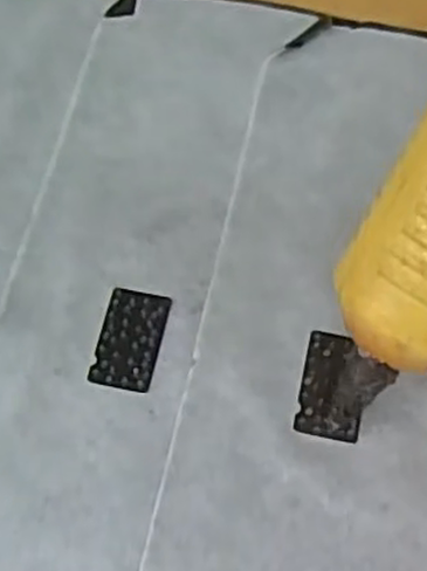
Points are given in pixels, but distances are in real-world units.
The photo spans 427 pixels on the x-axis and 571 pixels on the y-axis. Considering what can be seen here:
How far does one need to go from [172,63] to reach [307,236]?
0.07m

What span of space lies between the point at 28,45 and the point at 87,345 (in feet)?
0.36

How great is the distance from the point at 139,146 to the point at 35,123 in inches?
1.30

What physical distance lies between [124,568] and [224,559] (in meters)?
0.02

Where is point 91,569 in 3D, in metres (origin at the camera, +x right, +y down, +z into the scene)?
(-0.028, 0.066, 0.189)

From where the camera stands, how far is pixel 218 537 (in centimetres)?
19.4

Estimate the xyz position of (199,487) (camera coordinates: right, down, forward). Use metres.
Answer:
(-0.003, 0.049, 0.200)

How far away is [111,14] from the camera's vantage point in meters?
0.28

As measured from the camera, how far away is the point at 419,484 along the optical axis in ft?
0.66

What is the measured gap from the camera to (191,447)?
0.676 feet

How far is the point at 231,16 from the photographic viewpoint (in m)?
0.28

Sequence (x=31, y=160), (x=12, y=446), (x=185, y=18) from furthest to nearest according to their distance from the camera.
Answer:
1. (x=185, y=18)
2. (x=31, y=160)
3. (x=12, y=446)

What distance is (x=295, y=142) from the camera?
257 mm

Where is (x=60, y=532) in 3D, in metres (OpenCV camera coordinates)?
(-0.036, 0.058, 0.194)

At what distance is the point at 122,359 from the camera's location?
218 mm

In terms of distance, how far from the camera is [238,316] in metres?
0.23

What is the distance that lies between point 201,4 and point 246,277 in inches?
3.98

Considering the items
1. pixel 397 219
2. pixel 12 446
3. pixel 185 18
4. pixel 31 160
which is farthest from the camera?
pixel 185 18

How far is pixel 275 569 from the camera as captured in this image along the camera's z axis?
0.19m

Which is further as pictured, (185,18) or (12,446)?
(185,18)

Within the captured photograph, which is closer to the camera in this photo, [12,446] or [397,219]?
[397,219]

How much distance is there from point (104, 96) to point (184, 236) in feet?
0.19
